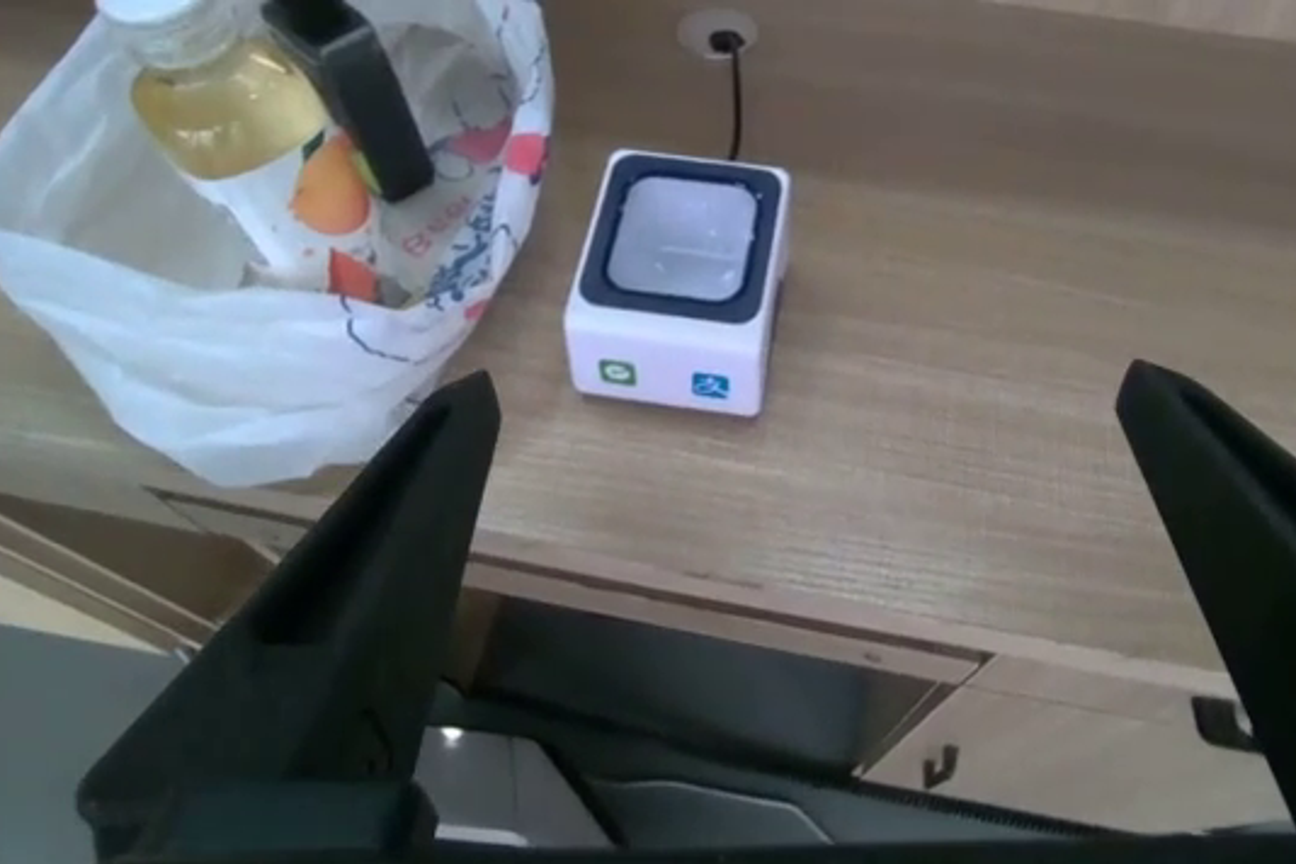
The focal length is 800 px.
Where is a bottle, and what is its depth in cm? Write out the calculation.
Pixel: (224, 98)
Endpoints: (182, 174), (307, 81)
Size in pixels = sqrt((307 - 182)**2 + (174 - 81)**2) = 156 px
Physical size ~ 6.0 cm
Distance = focal length * physical size / size in pixels = 800 * 6.0 / 156 = 30.8 cm
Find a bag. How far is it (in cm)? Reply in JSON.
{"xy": [263, 379], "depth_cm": 34.8}
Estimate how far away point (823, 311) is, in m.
0.442
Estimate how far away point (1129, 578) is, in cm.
36.8
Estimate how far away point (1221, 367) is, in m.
0.430
